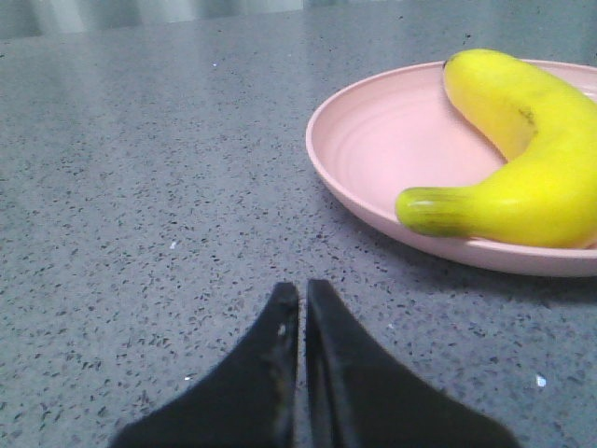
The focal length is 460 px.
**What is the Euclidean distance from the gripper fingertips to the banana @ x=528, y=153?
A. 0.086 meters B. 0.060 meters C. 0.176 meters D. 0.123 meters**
D

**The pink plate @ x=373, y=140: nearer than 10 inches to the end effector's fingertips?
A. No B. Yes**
B

